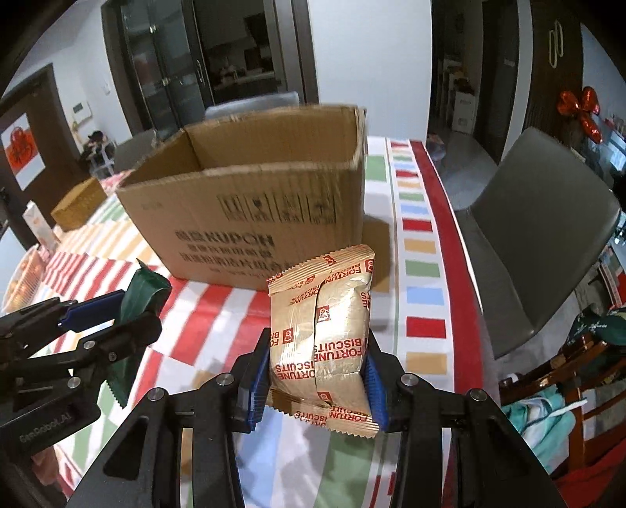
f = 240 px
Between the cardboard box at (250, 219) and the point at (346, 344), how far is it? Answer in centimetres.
11.4 cm

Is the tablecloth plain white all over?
No, it has colourful stripes.

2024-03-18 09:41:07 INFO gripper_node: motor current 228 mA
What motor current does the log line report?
228 mA

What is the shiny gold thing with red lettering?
It is a sealed, wrapped packet, held between the gripper's jaws.

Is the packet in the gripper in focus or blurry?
It's in focus.

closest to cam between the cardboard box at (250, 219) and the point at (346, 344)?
the point at (346, 344)

